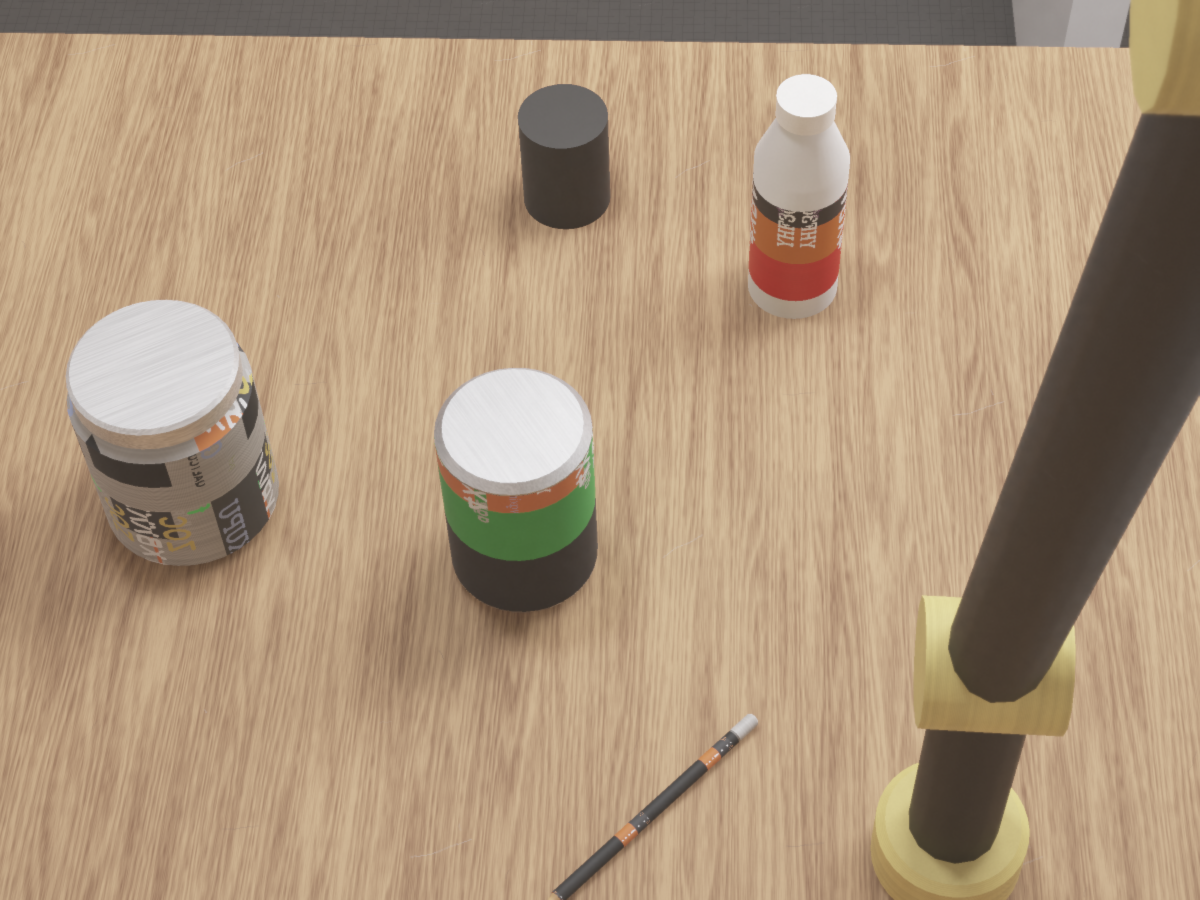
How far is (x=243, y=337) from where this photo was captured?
1.163m

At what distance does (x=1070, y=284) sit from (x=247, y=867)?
1.787ft

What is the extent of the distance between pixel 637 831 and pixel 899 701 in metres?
0.145

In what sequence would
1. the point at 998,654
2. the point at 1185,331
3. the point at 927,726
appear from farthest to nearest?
the point at 927,726 > the point at 998,654 > the point at 1185,331

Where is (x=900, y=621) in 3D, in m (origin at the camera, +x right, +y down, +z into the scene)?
(0.148, 0.085, 1.046)

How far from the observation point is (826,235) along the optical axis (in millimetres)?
1112

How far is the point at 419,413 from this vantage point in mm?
1129

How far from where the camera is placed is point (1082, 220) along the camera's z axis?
47.18 inches

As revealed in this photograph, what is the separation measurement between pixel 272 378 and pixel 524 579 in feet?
0.693

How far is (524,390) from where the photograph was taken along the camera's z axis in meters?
0.997

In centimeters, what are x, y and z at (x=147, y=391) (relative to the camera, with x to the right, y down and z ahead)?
(-21.3, -2.8, 99.7)

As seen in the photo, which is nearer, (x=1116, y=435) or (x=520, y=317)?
(x=1116, y=435)

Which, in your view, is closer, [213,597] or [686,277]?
[213,597]

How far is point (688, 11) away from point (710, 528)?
167.8 centimetres

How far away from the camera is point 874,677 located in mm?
1027

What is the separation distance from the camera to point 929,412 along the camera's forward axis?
3.678 feet

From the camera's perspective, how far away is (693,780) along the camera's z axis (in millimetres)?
991
